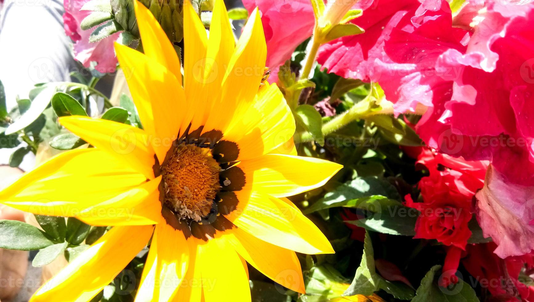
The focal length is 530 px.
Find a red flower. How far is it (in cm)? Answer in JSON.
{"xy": [447, 197], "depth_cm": 14.9}
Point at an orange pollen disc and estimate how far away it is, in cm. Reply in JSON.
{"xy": [190, 181], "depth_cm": 14.0}
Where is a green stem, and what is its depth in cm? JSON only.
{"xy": [91, 90], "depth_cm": 17.0}
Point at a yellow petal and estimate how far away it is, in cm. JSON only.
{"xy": [240, 76], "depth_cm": 12.2}
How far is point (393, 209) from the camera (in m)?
0.16
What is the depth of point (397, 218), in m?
0.15
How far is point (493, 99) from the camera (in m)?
0.12
